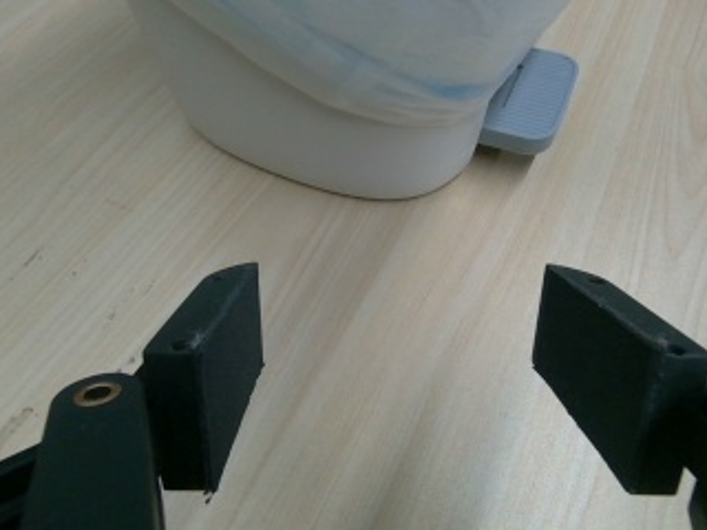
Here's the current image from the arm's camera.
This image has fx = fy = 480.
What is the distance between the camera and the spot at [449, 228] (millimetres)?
The depth is 231 millimetres.
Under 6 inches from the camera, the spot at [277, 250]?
No.
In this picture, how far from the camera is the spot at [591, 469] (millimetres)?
I'd estimate 173 millimetres.
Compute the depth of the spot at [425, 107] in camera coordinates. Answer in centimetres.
Roughly 18.3 centimetres.
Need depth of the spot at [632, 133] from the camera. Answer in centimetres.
Roughly 25.8 centimetres.
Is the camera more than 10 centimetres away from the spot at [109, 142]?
Yes.
